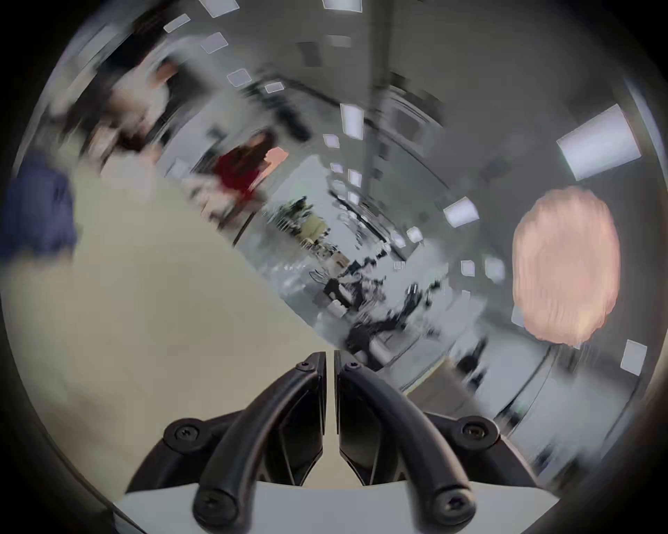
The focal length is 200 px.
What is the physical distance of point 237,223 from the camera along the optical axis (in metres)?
1.463

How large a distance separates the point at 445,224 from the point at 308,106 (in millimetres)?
6080

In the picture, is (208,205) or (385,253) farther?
(385,253)

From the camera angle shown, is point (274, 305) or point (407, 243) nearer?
point (274, 305)

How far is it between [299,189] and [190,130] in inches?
219.16

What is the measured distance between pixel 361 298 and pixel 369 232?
11.009ft

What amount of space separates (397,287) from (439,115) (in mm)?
4778

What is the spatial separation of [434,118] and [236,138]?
6.757m

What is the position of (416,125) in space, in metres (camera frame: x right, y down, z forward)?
(1.334, -2.297, 2.483)

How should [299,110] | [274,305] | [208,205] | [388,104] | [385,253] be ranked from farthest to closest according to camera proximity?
[299,110], [385,253], [388,104], [208,205], [274,305]

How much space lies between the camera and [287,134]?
6.359 m

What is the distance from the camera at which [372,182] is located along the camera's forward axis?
673.4 centimetres

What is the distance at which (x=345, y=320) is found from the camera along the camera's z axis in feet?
11.939

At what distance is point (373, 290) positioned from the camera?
4.122 m

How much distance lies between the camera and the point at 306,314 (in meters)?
2.473

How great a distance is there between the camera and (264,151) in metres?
1.180

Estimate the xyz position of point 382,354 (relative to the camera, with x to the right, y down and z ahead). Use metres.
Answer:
(0.629, 1.133, 2.386)

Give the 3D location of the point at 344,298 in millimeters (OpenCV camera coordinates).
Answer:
(194, 619, 3884)

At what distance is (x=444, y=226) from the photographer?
19.217ft

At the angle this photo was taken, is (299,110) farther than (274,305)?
Yes

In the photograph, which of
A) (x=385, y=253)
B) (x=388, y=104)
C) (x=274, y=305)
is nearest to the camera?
(x=274, y=305)

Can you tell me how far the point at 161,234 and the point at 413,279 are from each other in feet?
20.366

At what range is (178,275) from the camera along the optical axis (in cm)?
44.0
